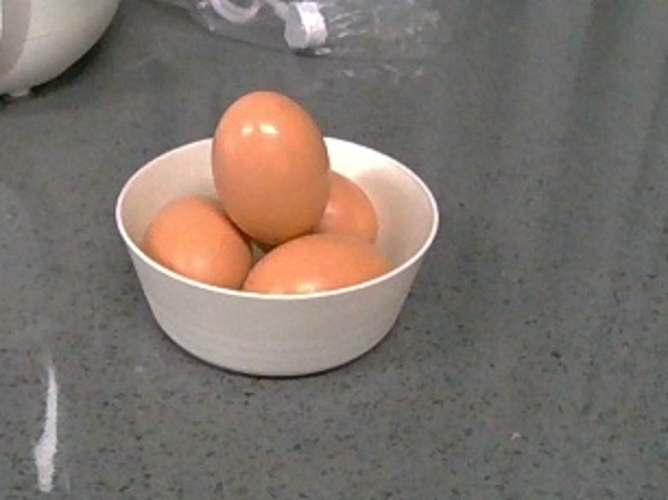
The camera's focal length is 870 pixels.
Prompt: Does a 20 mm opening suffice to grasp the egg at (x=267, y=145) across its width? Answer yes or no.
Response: no

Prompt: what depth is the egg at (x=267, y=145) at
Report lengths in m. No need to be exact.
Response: 0.30 m

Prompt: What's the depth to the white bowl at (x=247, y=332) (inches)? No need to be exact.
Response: 11 in

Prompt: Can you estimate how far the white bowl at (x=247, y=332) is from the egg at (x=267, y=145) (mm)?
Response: 65 mm

